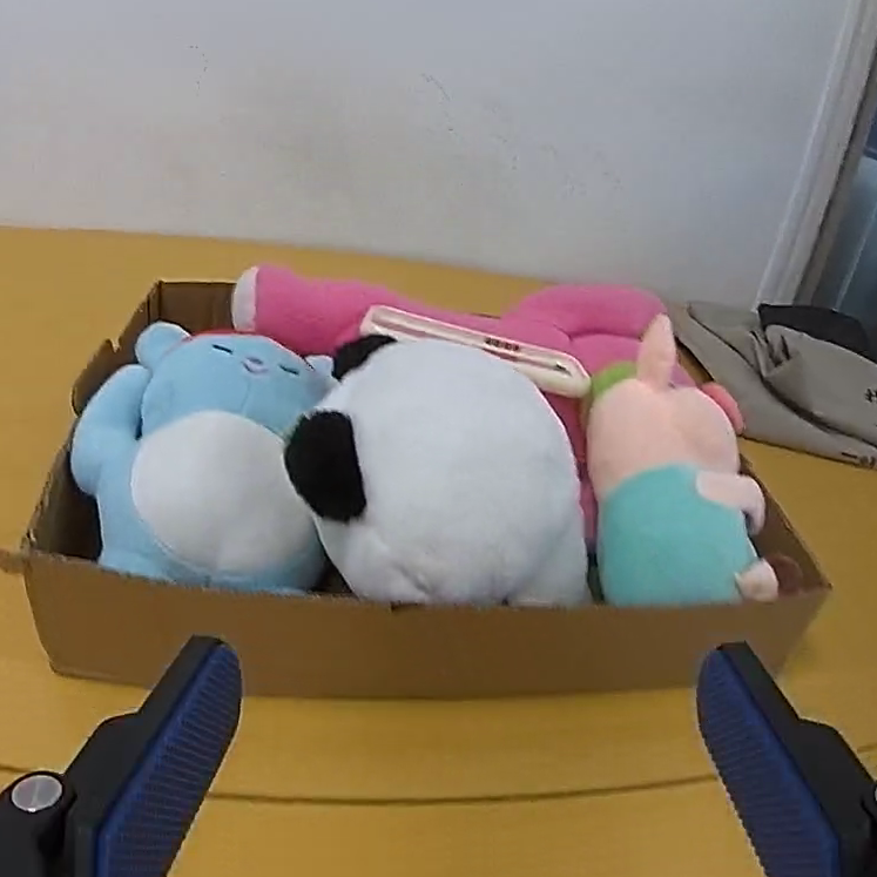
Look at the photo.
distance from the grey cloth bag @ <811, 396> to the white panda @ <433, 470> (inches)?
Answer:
Approximately 22.8 inches.
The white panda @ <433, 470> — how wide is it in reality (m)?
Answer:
The white panda @ <433, 470>: about 0.137 meters.
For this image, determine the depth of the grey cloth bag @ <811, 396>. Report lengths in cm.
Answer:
Maybe 72.7 centimeters.
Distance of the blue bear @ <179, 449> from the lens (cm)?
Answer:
Looks like 32.8 centimeters.
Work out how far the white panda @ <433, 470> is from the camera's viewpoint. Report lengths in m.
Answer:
About 0.314 meters.
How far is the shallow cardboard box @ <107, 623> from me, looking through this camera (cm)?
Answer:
29.1 centimeters from the camera.
